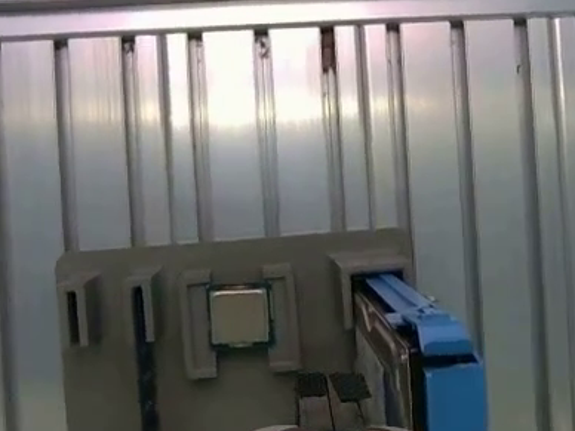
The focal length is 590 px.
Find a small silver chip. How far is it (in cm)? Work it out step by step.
Location: (239, 310)
Edge pixels: (209, 316), (270, 316)
Span in the image = 270 − 209 = 61 px
Actual span ≈ 3.4 cm
Distance from the camera = focal length × actual span ÷ span in the image = 590 × 3.4 ÷ 61 = 32.9 cm
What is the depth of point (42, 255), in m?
0.348
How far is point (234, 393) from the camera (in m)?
0.342
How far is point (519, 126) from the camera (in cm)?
36.4
